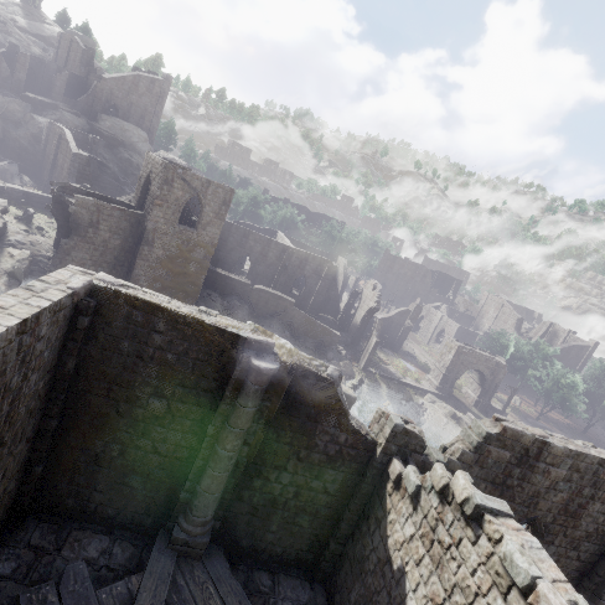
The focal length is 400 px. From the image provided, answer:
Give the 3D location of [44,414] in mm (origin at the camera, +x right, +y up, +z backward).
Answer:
(-6273, -2735, -9814)

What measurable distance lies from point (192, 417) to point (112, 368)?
93.5 inches

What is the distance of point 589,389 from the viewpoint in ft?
205

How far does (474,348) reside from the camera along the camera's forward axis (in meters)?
47.8

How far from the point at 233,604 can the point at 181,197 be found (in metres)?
27.7

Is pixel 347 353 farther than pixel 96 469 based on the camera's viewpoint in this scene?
Yes

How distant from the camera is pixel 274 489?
11.5m

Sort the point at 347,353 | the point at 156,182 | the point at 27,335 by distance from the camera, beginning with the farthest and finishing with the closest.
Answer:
the point at 347,353 > the point at 156,182 > the point at 27,335

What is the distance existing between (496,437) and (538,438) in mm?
1387

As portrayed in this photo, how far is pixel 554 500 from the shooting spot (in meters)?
12.9

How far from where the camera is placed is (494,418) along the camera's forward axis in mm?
12432

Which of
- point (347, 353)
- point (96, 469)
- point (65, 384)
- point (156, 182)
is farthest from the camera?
point (347, 353)

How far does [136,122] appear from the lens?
66460 mm

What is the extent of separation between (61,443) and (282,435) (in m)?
5.69

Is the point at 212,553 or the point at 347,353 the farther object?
the point at 347,353

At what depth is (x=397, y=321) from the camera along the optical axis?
2169 inches

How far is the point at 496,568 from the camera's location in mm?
6918

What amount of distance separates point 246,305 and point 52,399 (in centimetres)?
3016

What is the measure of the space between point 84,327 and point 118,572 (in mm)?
6484

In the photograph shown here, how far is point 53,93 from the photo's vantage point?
5667 centimetres

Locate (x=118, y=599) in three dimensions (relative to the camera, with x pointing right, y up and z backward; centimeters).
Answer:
(-414, -670, -907)

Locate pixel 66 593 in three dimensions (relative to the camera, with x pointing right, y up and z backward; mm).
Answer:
(-5049, -6238, -8646)

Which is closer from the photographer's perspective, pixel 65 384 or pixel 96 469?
pixel 65 384
